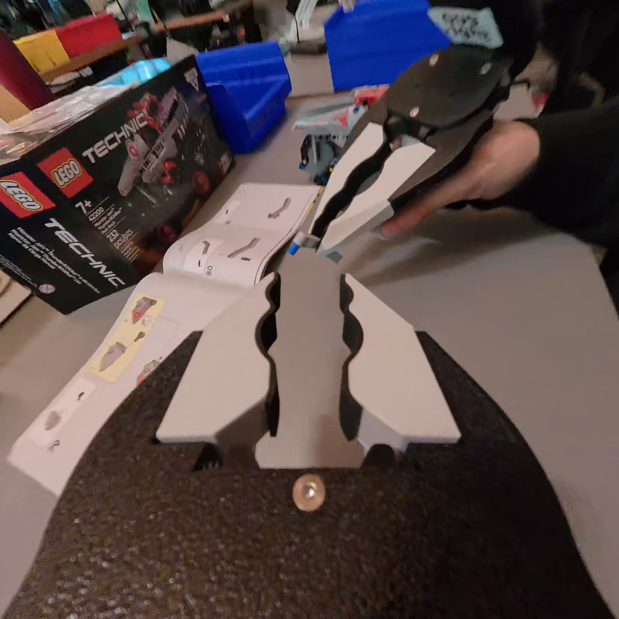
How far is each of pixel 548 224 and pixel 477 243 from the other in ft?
0.218

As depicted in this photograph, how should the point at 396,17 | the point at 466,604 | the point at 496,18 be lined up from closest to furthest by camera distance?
the point at 466,604, the point at 496,18, the point at 396,17

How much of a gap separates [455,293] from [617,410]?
0.117 m

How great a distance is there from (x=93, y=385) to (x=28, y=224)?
14.9 cm

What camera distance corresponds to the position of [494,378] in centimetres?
18.6

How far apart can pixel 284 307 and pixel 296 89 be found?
0.622 metres

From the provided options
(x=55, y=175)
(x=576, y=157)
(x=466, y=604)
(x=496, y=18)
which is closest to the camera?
(x=466, y=604)

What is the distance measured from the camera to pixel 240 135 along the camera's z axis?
439 millimetres

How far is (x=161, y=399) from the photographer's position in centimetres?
7.2

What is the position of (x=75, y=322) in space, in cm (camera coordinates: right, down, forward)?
(-25.1, 1.4, 29.4)

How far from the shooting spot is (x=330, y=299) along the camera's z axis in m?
0.251

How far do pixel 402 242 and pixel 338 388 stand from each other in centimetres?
16.5

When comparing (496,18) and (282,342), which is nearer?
(496,18)

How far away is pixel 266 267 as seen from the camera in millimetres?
293

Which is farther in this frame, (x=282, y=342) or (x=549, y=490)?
(x=282, y=342)

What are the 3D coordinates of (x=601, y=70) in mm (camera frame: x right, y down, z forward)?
(870, -712, 791)

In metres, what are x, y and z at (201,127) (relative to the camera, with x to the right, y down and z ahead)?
(-0.146, -0.247, 0.367)

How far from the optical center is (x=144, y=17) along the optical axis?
3250 millimetres

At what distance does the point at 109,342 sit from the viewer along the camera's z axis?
0.865 ft

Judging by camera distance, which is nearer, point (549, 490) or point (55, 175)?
point (549, 490)

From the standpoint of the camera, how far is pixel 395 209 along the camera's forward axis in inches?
7.32

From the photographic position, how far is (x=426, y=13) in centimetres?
43.8

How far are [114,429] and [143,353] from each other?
21.0 cm
